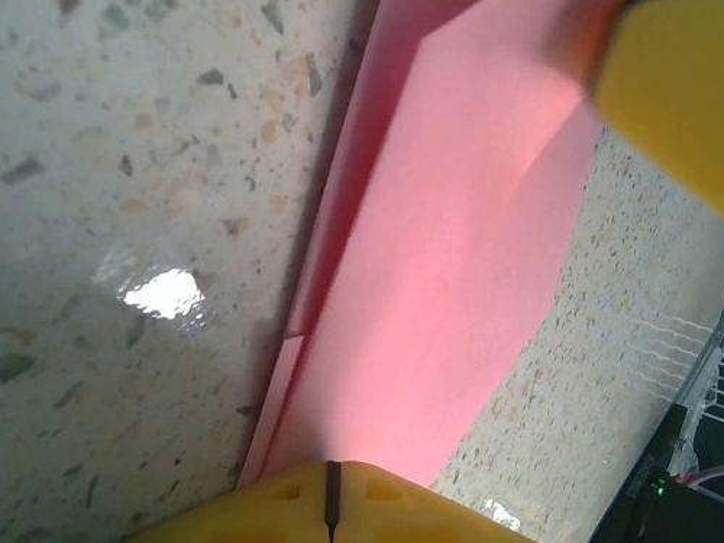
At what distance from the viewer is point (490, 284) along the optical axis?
122 millimetres

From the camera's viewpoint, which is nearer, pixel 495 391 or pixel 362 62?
pixel 362 62

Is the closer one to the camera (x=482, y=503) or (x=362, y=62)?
(x=362, y=62)

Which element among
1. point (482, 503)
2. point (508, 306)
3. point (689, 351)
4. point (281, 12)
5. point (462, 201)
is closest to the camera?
point (281, 12)

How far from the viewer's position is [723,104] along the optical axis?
0.067 m

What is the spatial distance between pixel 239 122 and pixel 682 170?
54 mm

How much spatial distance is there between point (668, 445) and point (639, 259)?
280 mm

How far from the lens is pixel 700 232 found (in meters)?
0.316

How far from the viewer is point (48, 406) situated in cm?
5.3

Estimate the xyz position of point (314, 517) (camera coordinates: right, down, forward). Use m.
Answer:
(-0.006, 0.031, 0.070)

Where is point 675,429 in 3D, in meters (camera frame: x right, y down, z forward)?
(0.243, 0.123, 0.449)

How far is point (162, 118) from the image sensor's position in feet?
0.176

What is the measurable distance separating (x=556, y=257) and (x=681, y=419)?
0.394 meters

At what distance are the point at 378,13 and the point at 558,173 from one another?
76 mm

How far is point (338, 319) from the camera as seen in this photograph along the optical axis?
82 mm

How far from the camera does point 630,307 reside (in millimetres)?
238

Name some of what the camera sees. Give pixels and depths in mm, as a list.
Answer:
- layered paper [440,272]: 102 mm

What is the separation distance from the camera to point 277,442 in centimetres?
8.1
